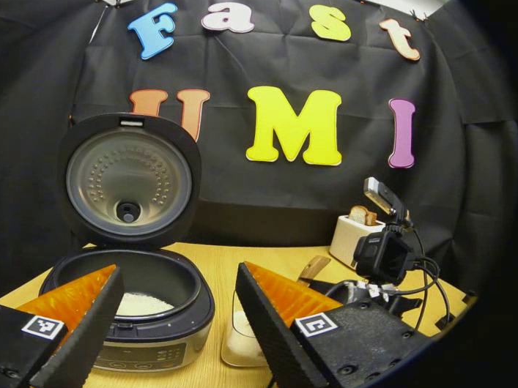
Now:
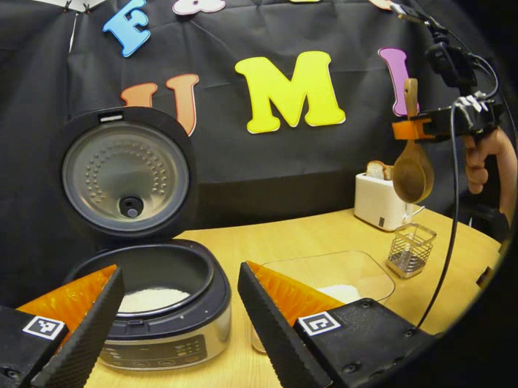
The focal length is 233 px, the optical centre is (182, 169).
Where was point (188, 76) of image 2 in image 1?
[200, 92]
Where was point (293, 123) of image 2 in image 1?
[291, 157]
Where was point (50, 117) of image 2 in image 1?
[54, 103]
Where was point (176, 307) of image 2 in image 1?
[164, 315]
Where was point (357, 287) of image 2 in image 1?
hidden
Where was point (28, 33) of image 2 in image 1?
[55, 15]
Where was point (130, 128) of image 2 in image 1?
[147, 137]
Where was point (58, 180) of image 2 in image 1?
[62, 172]
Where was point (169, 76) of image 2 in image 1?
[182, 88]
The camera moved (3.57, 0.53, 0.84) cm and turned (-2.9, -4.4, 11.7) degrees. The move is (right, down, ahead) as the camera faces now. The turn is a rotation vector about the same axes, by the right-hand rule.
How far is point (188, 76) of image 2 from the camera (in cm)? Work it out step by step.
Match in image 1: (200, 92)
Lens distortion: too large to triangulate
Estimated depth: about 75.2 cm
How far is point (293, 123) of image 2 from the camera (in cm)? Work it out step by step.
Match in image 1: (291, 157)
Lens distortion: too large to triangulate
Estimated depth: about 64.2 cm
